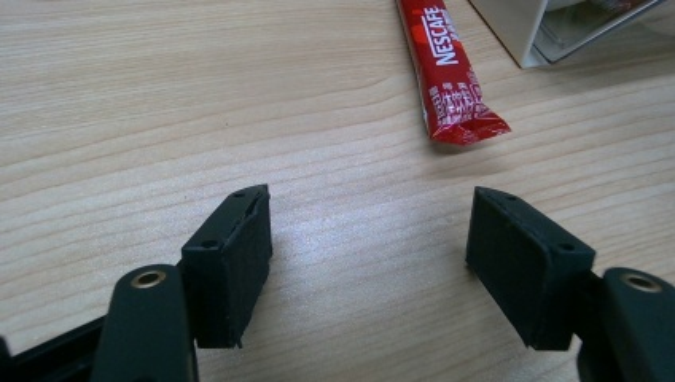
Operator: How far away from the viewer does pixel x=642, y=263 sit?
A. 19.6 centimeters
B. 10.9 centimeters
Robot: B
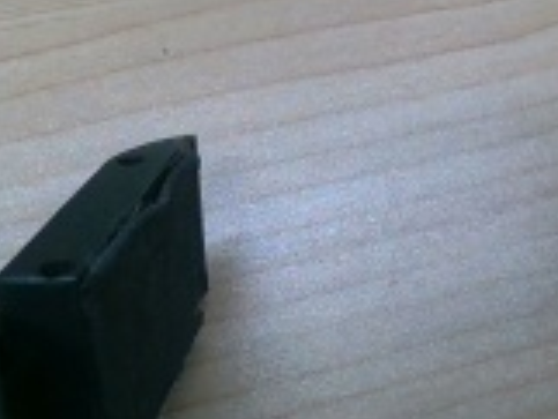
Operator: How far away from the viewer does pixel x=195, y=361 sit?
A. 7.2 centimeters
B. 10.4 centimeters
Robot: B
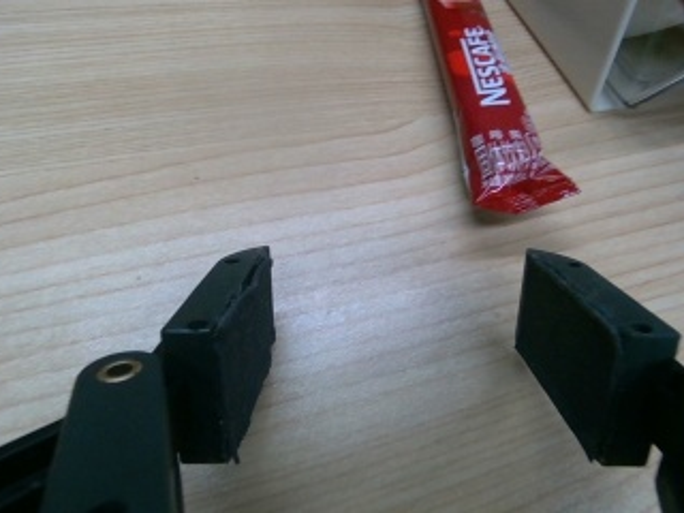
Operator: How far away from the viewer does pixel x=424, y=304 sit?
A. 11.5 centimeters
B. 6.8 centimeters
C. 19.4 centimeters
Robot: A
